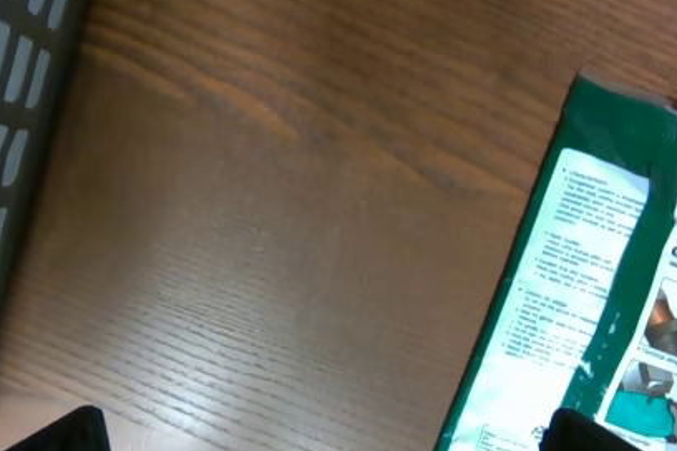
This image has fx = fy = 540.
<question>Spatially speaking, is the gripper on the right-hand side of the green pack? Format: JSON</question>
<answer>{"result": false}</answer>
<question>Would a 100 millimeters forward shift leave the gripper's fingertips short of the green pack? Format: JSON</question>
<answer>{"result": true}</answer>
